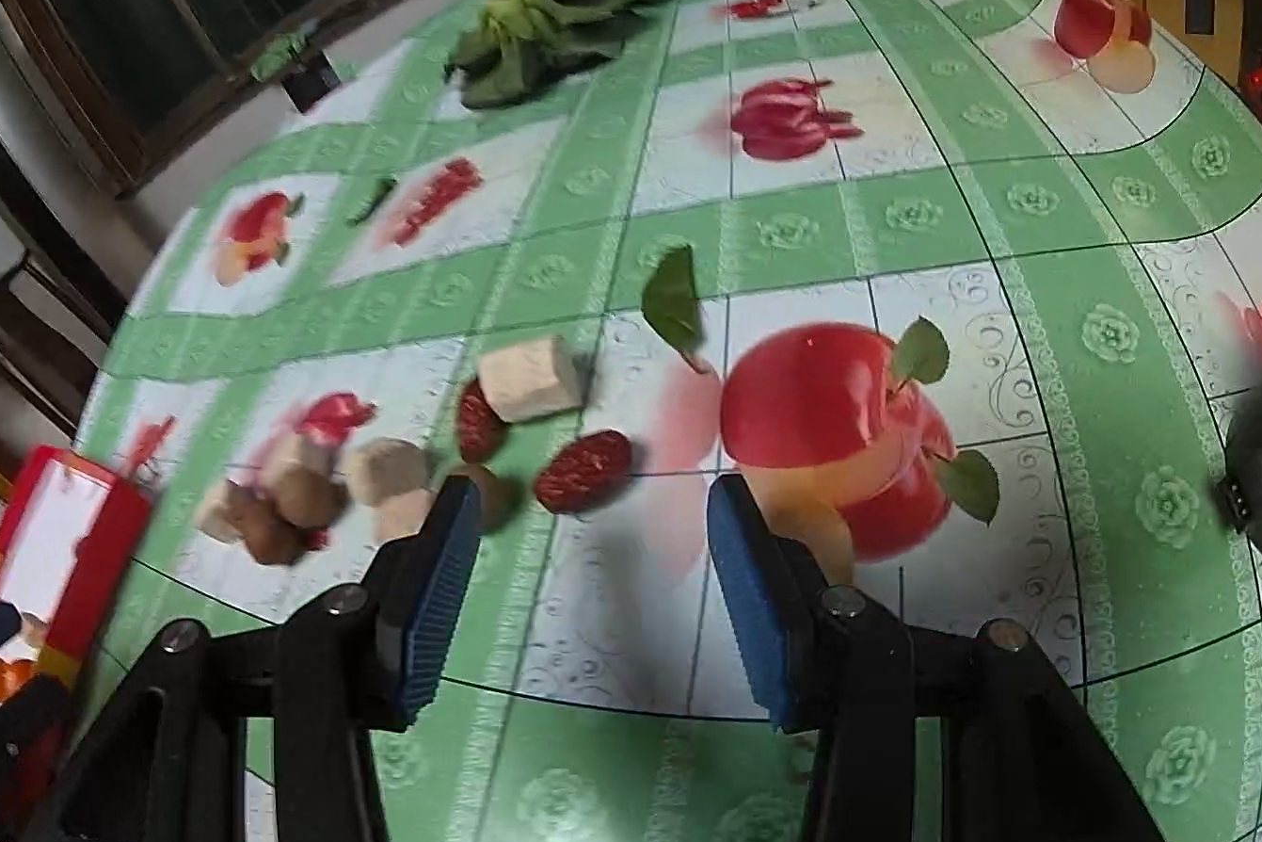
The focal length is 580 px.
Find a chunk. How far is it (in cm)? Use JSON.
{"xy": [531, 377], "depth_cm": 17.6}
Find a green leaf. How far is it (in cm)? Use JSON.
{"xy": [918, 356], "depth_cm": 15.1}
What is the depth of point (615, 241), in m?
0.242
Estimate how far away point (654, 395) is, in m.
0.181
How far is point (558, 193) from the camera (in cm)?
28.9
